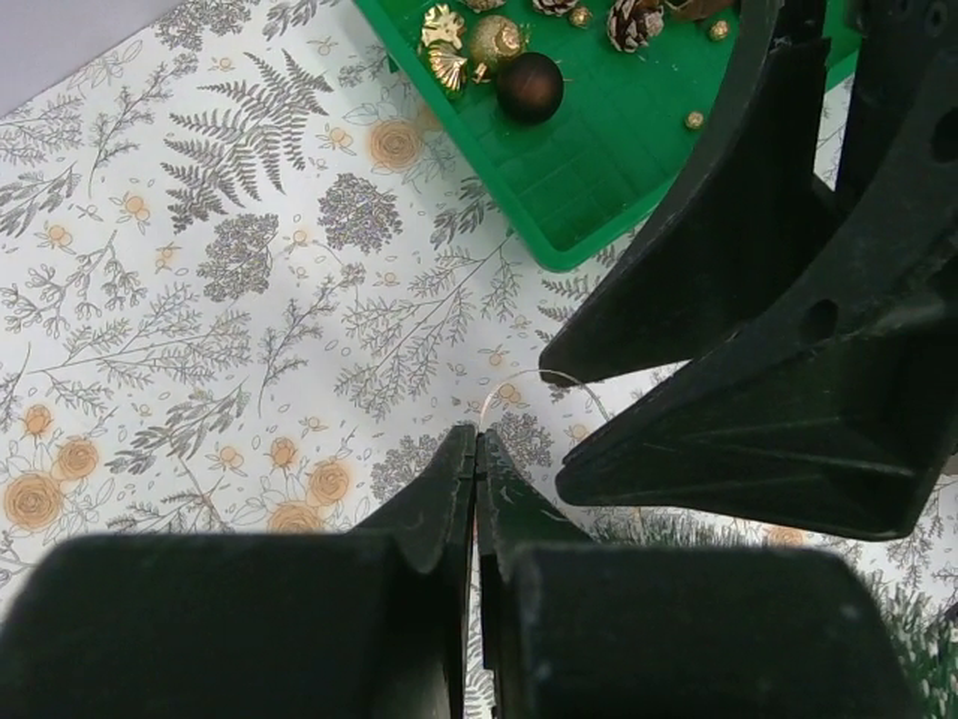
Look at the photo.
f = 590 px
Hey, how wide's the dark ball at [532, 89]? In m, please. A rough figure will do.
0.05 m

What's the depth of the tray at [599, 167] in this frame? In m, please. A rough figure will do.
0.44 m

